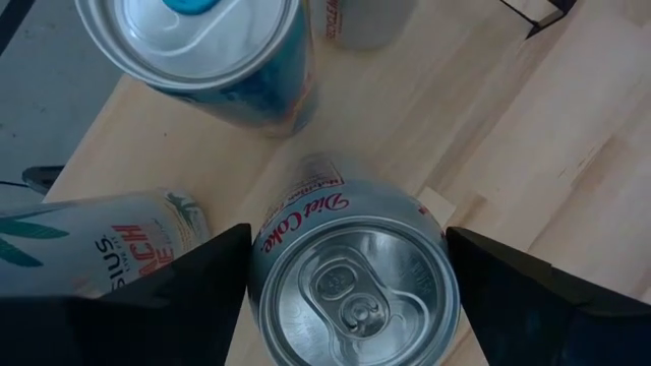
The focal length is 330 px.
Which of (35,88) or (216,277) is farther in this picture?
(35,88)

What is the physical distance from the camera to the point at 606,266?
0.366 metres

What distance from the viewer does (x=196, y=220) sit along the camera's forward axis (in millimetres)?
193

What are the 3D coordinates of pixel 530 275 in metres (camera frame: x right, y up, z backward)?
(0.044, -0.019, -0.071)

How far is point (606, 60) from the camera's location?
35.2 cm

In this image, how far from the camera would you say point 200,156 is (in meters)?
0.208

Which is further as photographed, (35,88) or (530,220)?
(35,88)

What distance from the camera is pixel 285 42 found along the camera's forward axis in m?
0.079

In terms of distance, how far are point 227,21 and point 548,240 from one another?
407 millimetres

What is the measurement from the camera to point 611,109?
13.98 inches

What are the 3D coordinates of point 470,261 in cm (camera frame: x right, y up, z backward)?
(4.0, -2.1, -9.2)

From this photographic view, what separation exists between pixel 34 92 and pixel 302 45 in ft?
4.825

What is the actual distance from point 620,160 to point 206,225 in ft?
1.411

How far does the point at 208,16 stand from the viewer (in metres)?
0.075

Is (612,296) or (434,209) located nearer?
(612,296)

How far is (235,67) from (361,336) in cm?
7.4

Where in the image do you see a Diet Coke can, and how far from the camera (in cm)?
(351, 295), 8.6 cm

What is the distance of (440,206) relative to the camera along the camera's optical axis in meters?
0.361
